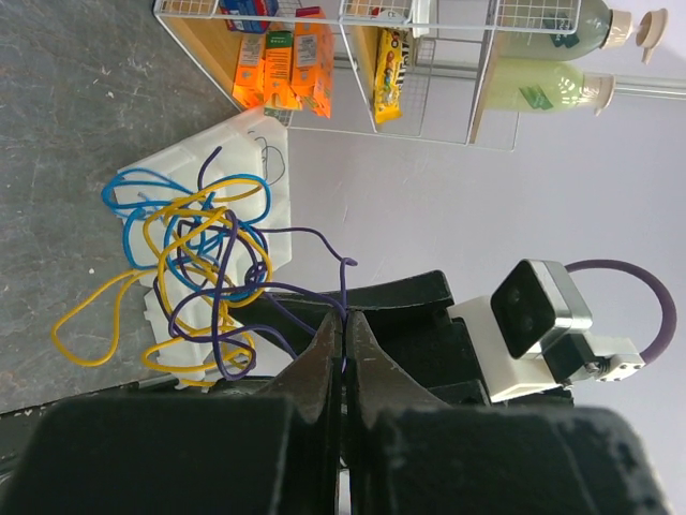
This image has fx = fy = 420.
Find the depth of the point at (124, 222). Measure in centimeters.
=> 52.2
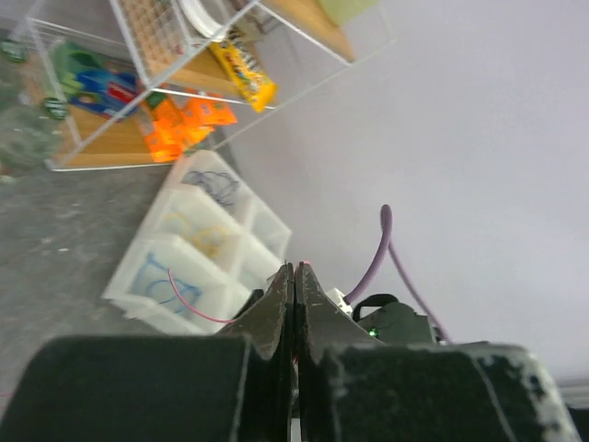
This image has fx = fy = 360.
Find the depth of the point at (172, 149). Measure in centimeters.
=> 70.8
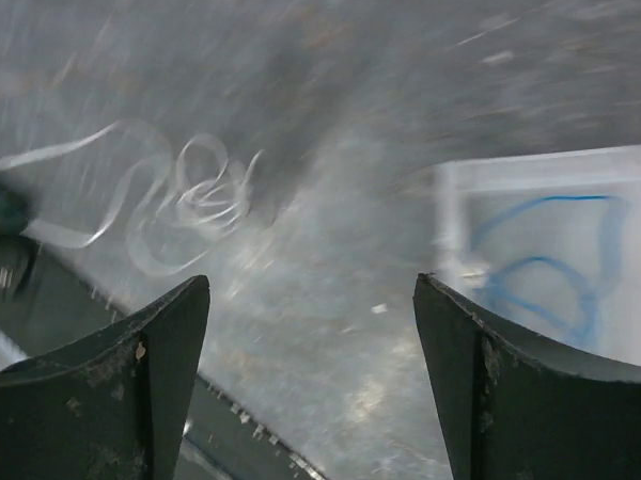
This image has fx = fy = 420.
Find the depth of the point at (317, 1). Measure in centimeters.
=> 32.0
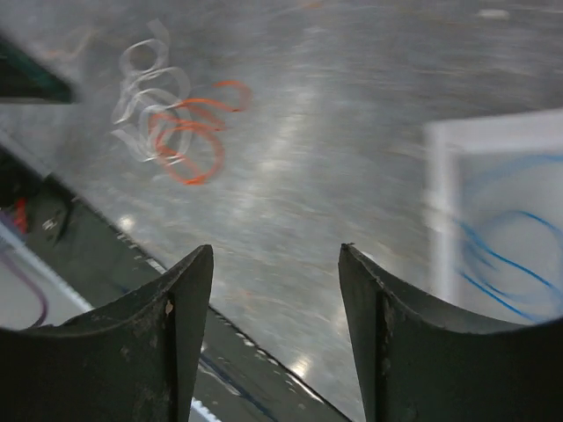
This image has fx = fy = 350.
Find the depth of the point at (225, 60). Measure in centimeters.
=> 31.1
